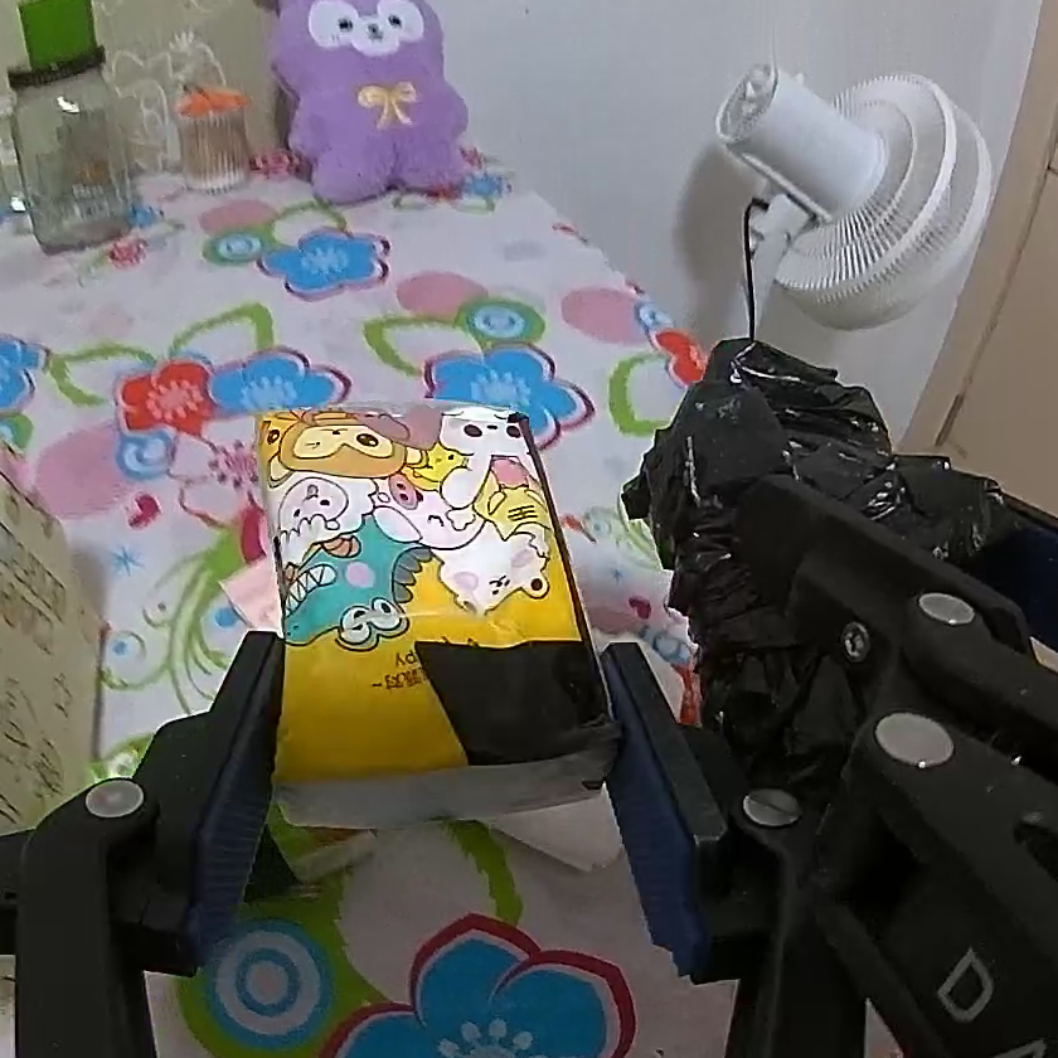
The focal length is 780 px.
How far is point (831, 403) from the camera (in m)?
0.135
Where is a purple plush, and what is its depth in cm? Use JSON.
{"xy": [354, 54], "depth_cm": 52.0}
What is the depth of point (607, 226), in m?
0.829
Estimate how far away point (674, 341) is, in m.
0.420
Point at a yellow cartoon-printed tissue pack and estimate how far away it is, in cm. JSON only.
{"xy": [445, 685], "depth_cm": 10.0}
